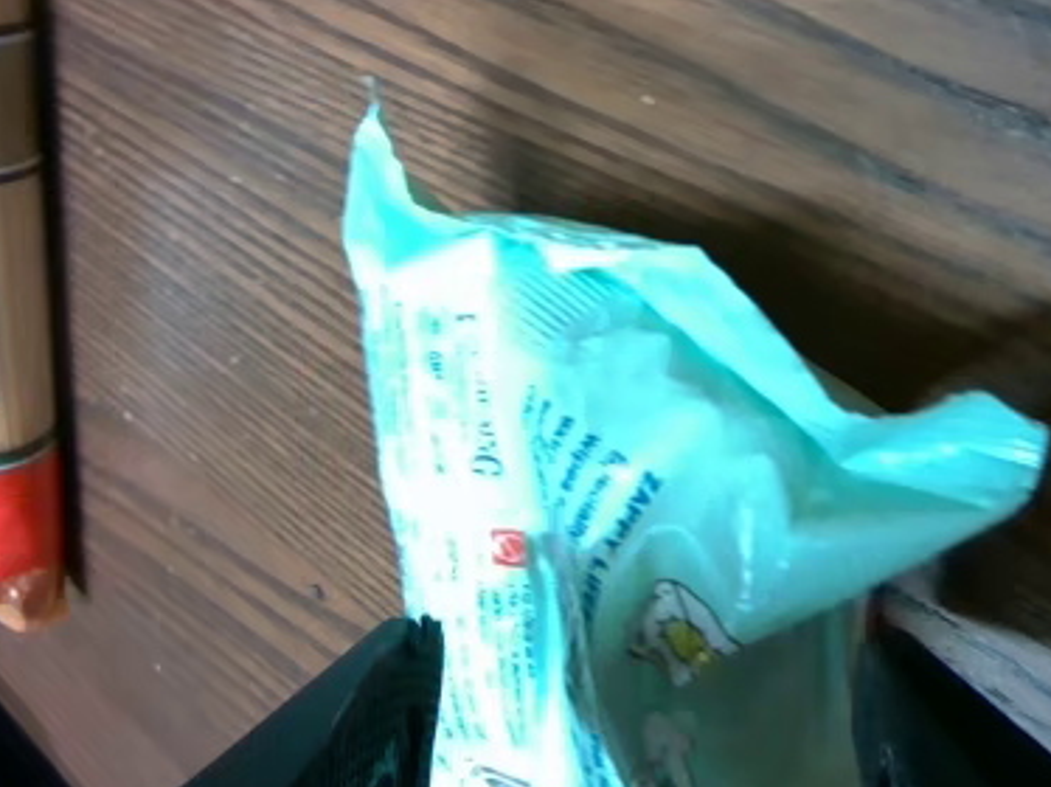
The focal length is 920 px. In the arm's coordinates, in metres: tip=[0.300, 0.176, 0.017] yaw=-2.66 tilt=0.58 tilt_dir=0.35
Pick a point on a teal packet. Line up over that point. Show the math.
Teal packet: at (658, 498)
Going straight down, the gripper lands at: (645, 671)
Error right in the image: about 0.003 m
Error up in the image: about 0.023 m
Image right, in the arm's axes = (cos(yaw), sin(yaw)) = (cos(-2.66), sin(-2.66)) = (-0.886, -0.463)
Image up, in the arm's axes = (-sin(yaw), cos(yaw)) = (0.463, -0.886)
Move = error right * image right + error up * image up = 0.003 * (-0.886, -0.463) + 0.023 * (0.463, -0.886) = (0.008, -0.022) m
Target = tip + move = (0.300, 0.176) + (0.008, -0.022) = (0.308, 0.154) m
Length of the move = sqrt(0.008^2 + (-0.022)^2) = 0.023 m
Already lined up (within 0.02 m)? 0.023 >= 0.02, so no
